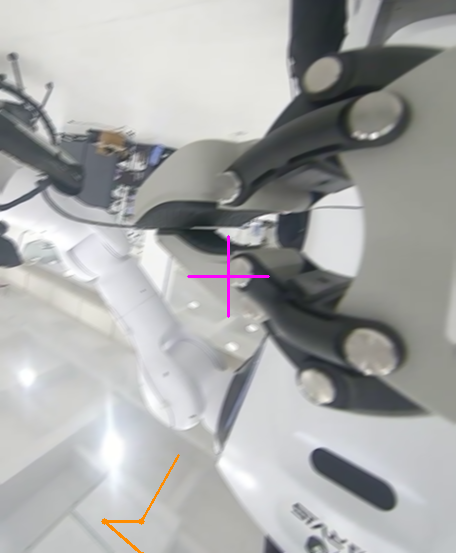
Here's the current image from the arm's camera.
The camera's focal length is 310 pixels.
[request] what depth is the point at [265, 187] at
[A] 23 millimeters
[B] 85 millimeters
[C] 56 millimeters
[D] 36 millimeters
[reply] B
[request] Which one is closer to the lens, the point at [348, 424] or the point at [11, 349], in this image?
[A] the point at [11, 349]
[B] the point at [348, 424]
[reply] B
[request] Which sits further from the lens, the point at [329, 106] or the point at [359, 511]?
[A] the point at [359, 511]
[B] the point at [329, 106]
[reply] A
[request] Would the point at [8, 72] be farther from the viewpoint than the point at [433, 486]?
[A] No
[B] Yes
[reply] B
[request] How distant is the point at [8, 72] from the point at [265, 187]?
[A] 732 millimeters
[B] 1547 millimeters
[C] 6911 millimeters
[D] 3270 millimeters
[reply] D
